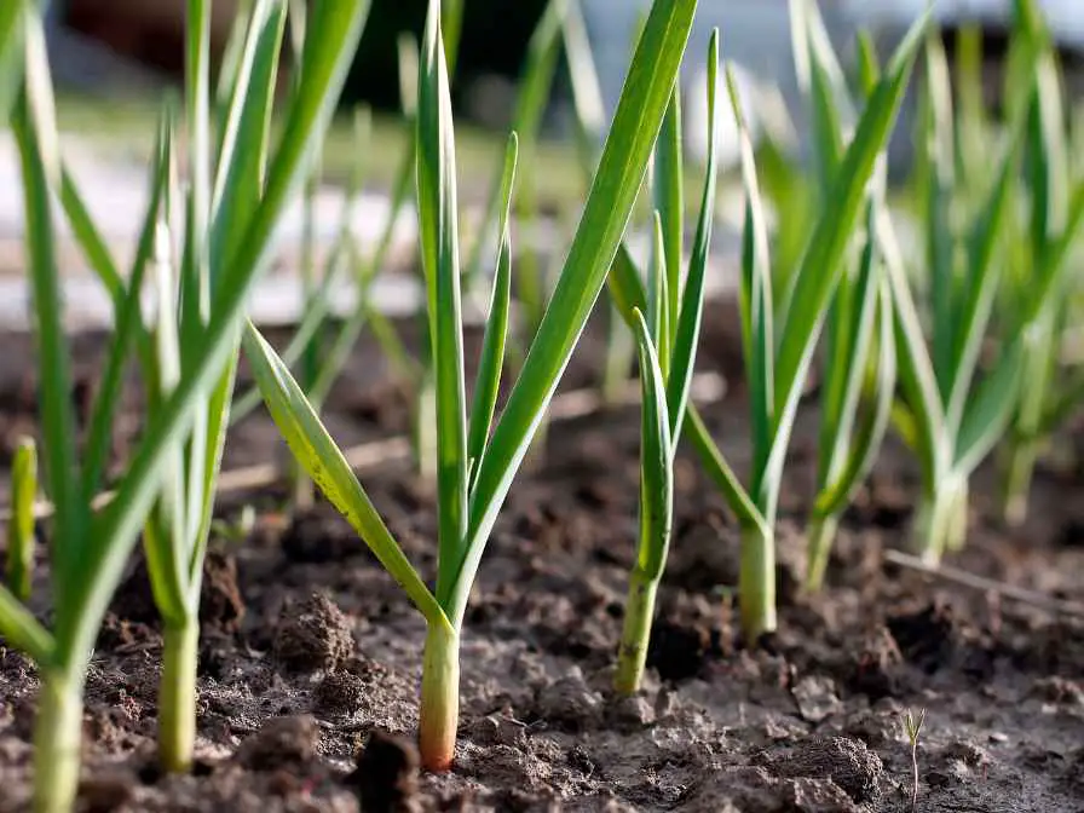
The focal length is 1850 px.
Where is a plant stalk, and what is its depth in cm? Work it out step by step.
Location: (178, 696)
Opposite edges: (174, 772), (190, 616)
Span in pixels = sqrt((190 - 174)^2 + (772 - 616)^2) = 157 px
Physical span ≈ 3.8 cm
Distance from the camera = focal length * physical span / span in pixels = 1850 * 3.8 / 157 = 44.8 cm
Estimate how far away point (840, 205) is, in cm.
58.0
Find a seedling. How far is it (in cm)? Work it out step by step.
Location: (663, 398)
Opposite edges: (629, 693), (716, 30)
Span in pixels = sqrt((716 - 629)^2 + (693 - 30)^2) = 669 px
Physical span ≈ 19.3 cm
Distance from the camera = focal length * physical span / span in pixels = 1850 * 19.3 / 669 = 53.4 cm
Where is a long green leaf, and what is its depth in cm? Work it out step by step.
Location: (46, 300)
Opposite edges: (27, 15), (65, 586)
Span in pixels = sqrt((65 - 27)^2 + (586 - 15)^2) = 572 px
Physical span ≈ 12.7 cm
Distance from the camera = focal length * physical span / span in pixels = 1850 * 12.7 / 572 = 41.1 cm
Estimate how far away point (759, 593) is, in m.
0.620
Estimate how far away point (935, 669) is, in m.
0.636
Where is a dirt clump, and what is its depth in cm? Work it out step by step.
Location: (313, 636)
Opposite edges: (274, 655), (347, 620)
Span in pixels = sqrt((347 - 274)^2 + (655 - 620)^2) = 81 px
Physical span ≈ 2.5 cm
Distance from the camera = focal length * physical span / span in pixels = 1850 * 2.5 / 81 = 57.1 cm
